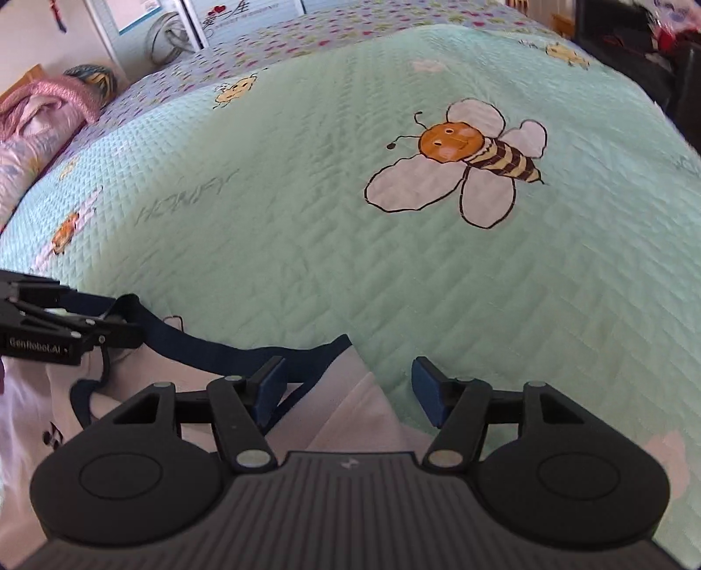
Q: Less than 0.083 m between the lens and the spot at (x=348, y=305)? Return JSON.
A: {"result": false}
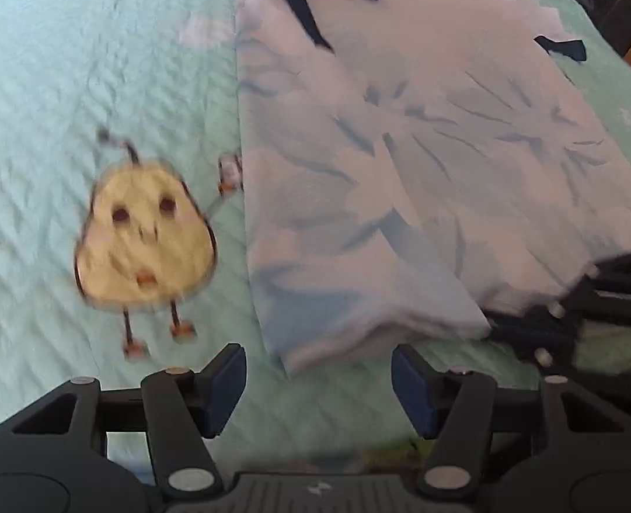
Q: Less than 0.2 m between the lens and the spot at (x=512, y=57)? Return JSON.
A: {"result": false}
